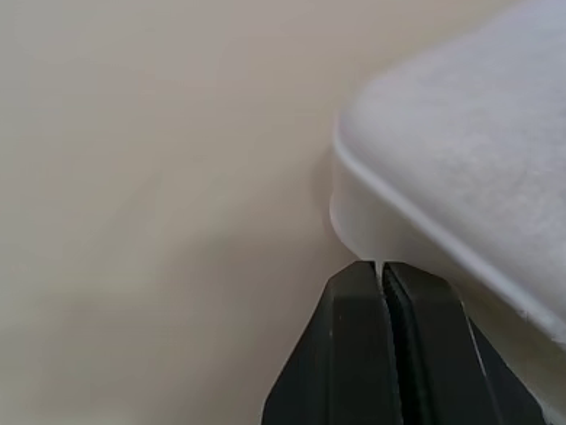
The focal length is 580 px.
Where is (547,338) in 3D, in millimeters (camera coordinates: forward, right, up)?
(74, 36, -17)

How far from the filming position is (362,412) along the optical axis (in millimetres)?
57

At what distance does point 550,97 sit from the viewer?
0.310 ft

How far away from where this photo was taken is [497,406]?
58mm

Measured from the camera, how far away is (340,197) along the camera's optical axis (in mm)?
108

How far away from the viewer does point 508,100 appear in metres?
0.095

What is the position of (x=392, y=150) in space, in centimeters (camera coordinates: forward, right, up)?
(9.0, 1.7, 1.0)

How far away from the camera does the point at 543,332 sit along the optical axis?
0.073 m

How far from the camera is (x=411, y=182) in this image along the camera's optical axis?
87 millimetres

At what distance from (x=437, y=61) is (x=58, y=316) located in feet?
0.294

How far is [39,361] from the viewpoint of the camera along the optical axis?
0.372ft

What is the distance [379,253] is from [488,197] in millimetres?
29

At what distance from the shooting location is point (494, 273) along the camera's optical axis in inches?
3.00

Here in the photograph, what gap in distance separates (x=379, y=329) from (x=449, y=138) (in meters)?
0.037

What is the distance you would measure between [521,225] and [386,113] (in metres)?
0.031

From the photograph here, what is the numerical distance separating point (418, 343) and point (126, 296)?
0.072 meters

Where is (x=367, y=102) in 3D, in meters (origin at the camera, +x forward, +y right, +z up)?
(0.099, 0.015, 0.019)
